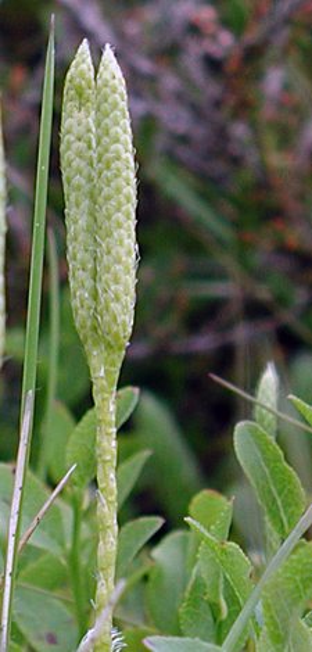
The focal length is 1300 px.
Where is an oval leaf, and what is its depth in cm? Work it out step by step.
Pixel: (269, 476)
Edges: (243, 422), (293, 526)
Size in the image = √((293 − 243)² + (526 − 422)²) = 115 px
True size ≈ 1.4 cm
Distance from the camera = focal length × true size ÷ size in the image = 1300 × 1.4 ÷ 115 = 15.8 cm
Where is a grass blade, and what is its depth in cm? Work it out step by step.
Pixel: (38, 229)
Edges: (21, 412), (52, 24)
Size in the image = √((52 − 21)² + (412 − 24)²) = 389 px
True size ≈ 4.3 cm
Distance from the camera = focal length × true size ÷ size in the image = 1300 × 4.3 ÷ 389 = 14.4 cm
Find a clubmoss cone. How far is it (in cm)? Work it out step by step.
Pixel: (115, 207)
Edges: (107, 46), (118, 354)
Size in the image = √((118 − 107)² + (354 − 46)²) = 308 px
True size ≈ 3.4 cm
Distance from the camera = focal length × true size ÷ size in the image = 1300 × 3.4 ÷ 308 = 14.4 cm
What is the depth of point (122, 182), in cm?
14.1
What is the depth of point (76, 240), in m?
0.144
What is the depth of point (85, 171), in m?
0.143
